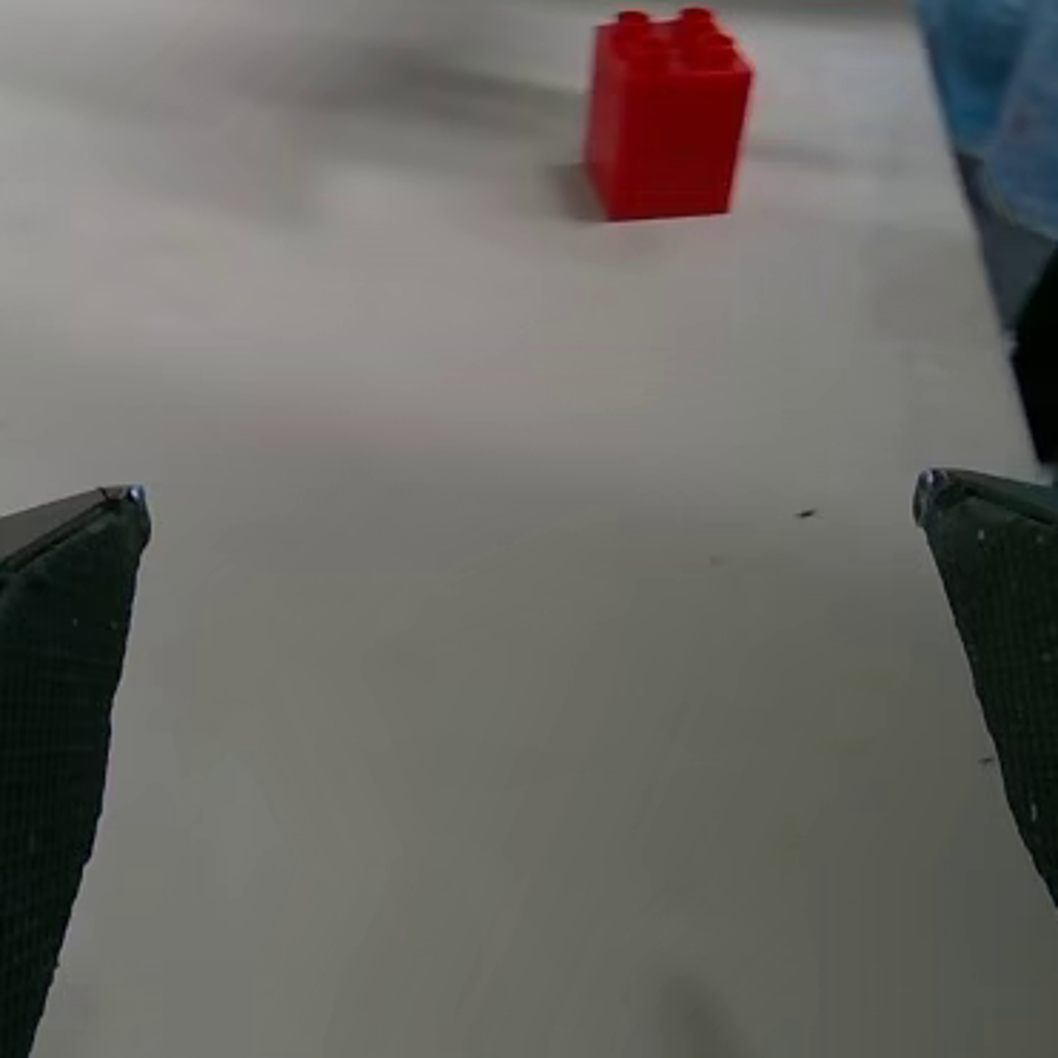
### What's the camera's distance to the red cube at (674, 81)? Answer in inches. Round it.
The depth is 10 inches.

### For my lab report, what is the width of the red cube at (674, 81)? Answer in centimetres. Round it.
Just about 4 centimetres.

